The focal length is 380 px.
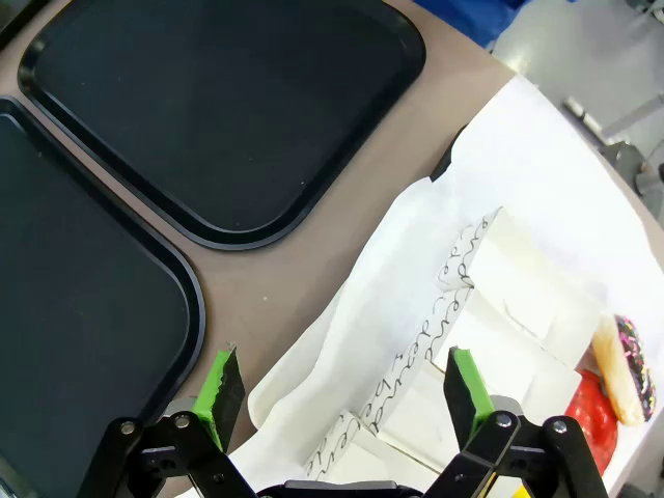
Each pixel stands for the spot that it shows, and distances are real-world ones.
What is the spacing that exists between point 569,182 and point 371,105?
16.0cm

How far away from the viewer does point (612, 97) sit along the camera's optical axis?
1.09 m

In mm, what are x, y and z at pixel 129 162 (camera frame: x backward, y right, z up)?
(-221, -130, 65)

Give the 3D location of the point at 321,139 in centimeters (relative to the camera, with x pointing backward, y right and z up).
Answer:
(-23.2, -0.3, 7.7)

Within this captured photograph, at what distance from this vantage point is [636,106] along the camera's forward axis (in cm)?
108.5

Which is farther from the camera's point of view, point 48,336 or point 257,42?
point 257,42

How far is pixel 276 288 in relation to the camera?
22.6 cm

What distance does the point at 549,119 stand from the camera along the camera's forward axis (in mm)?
254

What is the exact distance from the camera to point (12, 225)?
205 mm

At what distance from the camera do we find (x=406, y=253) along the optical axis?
220mm

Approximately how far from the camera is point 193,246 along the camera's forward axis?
22.1cm

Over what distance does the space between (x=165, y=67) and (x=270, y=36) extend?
8.1cm

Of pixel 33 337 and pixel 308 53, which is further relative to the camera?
pixel 308 53

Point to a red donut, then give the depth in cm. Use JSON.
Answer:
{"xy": [598, 410], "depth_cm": 19.3}

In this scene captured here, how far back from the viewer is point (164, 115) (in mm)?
230

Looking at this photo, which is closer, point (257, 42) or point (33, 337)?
point (33, 337)

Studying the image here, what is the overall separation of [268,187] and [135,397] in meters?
0.15

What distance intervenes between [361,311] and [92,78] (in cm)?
26.8
